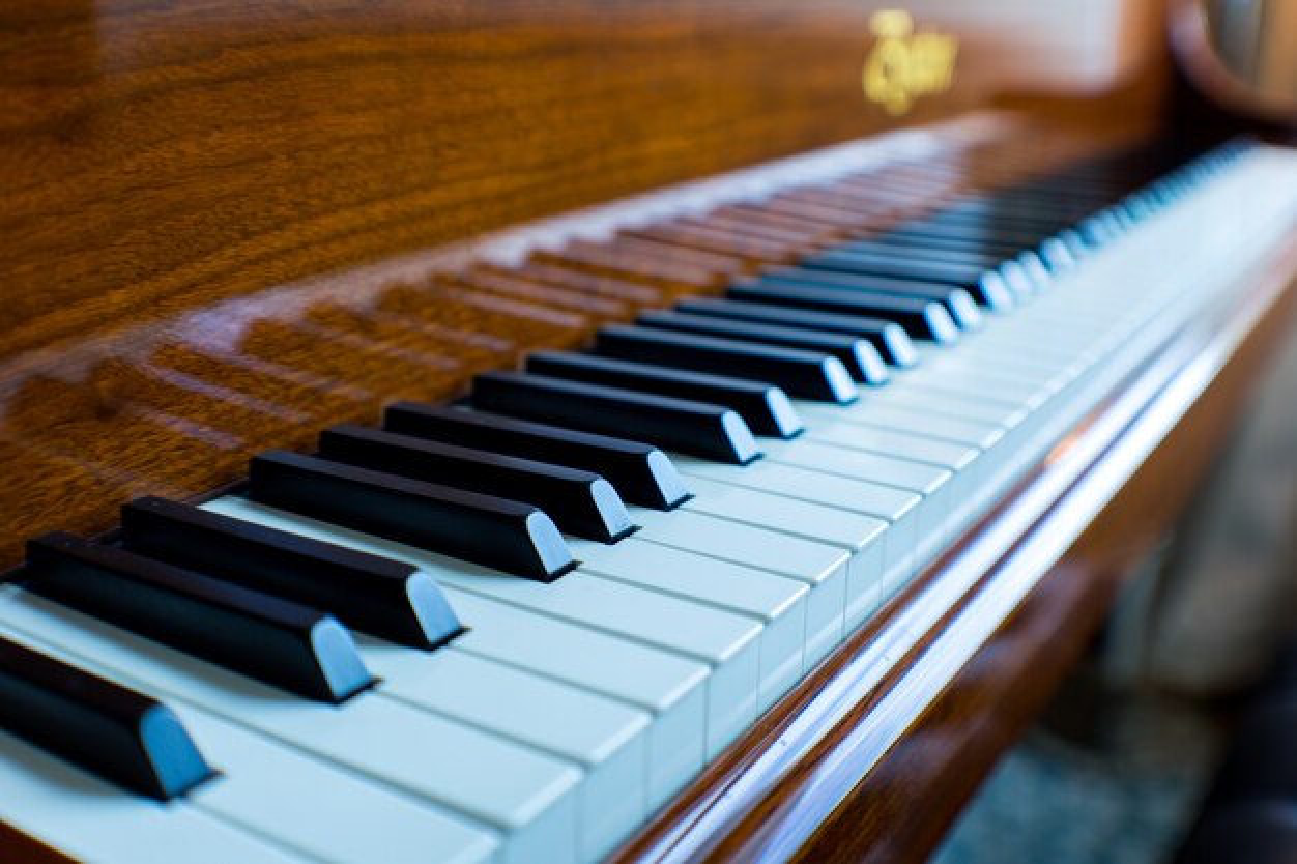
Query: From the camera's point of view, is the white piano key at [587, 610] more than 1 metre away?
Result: no
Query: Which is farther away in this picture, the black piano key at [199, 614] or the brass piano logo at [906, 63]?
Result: the brass piano logo
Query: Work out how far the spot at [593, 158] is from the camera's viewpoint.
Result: 0.707 metres
